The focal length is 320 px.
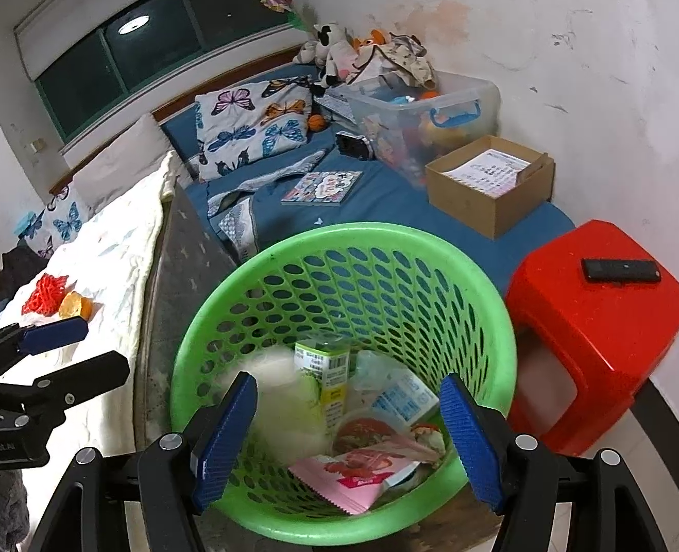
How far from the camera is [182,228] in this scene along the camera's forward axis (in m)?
0.45

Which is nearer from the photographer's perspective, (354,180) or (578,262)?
(578,262)

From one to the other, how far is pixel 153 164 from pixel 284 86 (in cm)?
75.4

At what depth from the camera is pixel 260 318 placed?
329mm

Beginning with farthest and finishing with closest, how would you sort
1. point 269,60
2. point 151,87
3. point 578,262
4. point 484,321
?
point 151,87 > point 269,60 > point 578,262 > point 484,321

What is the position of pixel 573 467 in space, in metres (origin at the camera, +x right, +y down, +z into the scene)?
(0.069, 0.055, 0.061)

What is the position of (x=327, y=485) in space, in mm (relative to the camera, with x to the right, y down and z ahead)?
(-9, 137, 176)

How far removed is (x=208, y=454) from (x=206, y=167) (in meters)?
1.57

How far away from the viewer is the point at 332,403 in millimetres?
318

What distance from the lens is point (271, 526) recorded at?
13.5 cm

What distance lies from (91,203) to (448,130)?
5.749ft

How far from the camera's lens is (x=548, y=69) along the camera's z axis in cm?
46.8

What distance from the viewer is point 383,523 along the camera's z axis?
0.416 feet

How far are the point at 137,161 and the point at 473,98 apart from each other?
4.913 ft

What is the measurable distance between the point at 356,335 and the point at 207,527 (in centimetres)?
28.4

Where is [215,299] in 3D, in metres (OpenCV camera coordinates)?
(-0.119, 0.022, 0.289)

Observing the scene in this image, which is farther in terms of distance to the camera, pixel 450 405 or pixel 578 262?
pixel 578 262

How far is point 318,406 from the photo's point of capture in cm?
30.8

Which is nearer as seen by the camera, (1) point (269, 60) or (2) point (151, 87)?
(1) point (269, 60)

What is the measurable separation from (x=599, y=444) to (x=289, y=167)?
1.31 metres

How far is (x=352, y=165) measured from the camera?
3.299 ft

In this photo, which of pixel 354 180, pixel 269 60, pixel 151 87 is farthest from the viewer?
pixel 151 87

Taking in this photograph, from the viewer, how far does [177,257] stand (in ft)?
1.28
